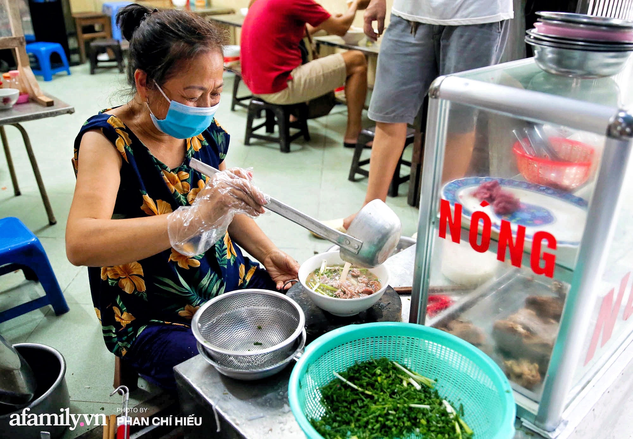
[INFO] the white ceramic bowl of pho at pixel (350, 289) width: 0.21 metres
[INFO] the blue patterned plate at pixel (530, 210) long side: 0.27 metres
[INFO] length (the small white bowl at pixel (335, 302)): 0.19 metres
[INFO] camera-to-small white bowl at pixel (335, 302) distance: 1.60 metres
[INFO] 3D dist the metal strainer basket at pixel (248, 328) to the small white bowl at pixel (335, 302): 0.21 metres
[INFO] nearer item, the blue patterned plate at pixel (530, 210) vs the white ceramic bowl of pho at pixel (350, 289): the blue patterned plate
